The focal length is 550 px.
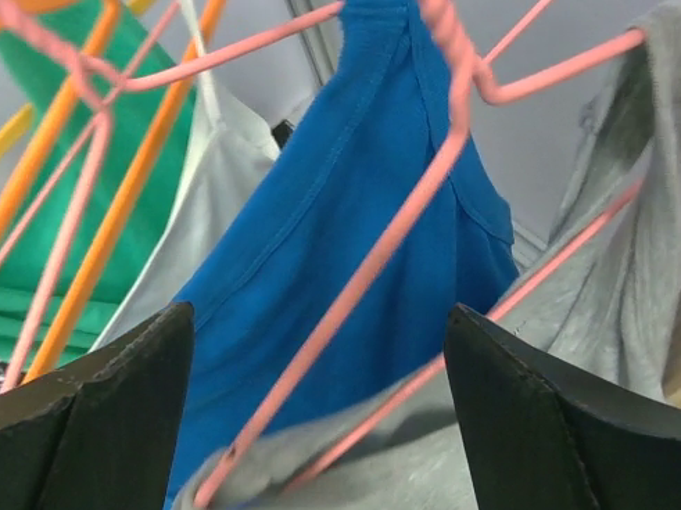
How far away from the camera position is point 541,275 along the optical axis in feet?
0.685

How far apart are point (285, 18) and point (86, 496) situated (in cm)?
67.1

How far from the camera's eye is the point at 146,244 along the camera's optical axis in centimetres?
43.8

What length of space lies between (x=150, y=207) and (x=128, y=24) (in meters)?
0.143

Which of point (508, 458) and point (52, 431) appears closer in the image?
point (52, 431)

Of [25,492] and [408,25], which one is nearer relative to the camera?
[25,492]

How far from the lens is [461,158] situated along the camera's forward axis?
24.9cm

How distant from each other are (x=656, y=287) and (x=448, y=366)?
10.7 cm

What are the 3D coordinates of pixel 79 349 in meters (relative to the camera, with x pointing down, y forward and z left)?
(0.078, 0.438, 0.215)

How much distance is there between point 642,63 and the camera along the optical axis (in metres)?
0.146

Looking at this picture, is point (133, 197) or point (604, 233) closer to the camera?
point (604, 233)

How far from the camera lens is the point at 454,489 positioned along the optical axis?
30.2cm

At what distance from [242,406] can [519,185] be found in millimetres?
427

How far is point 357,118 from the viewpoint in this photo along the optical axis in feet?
0.665

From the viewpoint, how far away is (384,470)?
232mm

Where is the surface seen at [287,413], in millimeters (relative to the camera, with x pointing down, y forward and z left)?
(95, 326, 32)

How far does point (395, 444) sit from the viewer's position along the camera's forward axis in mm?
236
